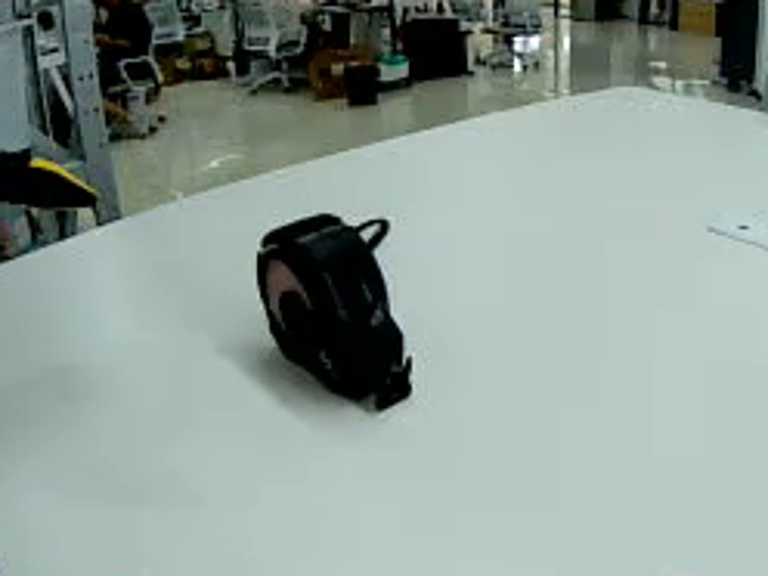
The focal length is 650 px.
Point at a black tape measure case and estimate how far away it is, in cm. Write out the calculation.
Position in the image: (320, 277)
Opposite edges: (317, 214), (345, 395)
Size in pixels = √((345 − 317)² + (395 − 214)²) = 183 px
Actual size ≈ 9.9 cm
Depth = focal length × actual size / size in pixels = 650 × 9.9 / 183 = 35.2 cm
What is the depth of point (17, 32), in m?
0.990
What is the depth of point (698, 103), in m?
1.058
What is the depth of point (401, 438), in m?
0.318
